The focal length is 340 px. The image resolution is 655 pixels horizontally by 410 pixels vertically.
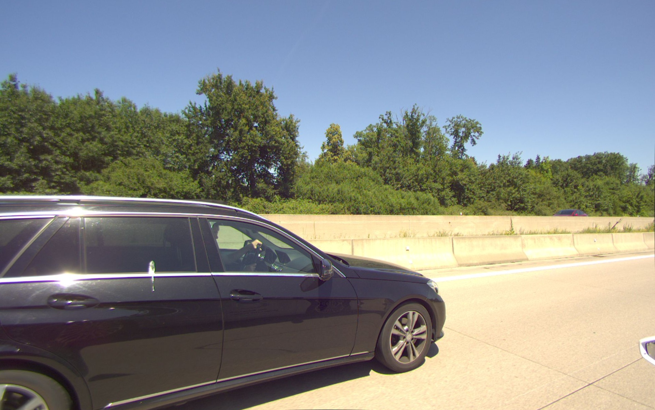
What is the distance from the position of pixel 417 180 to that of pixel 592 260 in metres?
37.6

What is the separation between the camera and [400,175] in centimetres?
5035

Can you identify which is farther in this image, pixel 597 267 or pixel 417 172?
pixel 417 172

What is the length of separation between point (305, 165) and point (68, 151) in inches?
1184

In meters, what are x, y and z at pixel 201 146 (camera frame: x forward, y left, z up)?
(39.11, 14.92, 6.84)

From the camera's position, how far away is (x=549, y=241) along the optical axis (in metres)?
12.5

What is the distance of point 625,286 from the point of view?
6.85 m

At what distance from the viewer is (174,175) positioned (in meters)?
36.4

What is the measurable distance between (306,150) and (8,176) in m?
35.8

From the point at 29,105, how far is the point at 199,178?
20243 millimetres

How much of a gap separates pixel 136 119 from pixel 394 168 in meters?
36.2

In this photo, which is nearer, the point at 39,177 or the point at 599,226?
the point at 599,226

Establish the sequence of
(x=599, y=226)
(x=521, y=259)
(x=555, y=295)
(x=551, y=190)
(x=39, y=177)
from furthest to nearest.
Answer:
(x=551, y=190) → (x=39, y=177) → (x=599, y=226) → (x=521, y=259) → (x=555, y=295)

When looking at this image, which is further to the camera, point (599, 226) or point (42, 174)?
point (42, 174)

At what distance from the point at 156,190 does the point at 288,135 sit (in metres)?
15.9

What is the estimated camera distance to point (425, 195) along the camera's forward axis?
42.5 metres

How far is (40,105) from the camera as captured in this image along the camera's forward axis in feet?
129

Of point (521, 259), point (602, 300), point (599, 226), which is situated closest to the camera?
point (602, 300)

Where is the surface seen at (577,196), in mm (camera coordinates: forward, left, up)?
(63675, -46894, 1904)

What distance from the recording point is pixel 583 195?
6539 centimetres

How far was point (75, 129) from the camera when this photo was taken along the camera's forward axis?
41.7m

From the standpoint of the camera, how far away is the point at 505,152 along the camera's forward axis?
56774 millimetres

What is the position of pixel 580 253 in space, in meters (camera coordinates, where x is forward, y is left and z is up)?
(12.86, -9.58, -1.67)
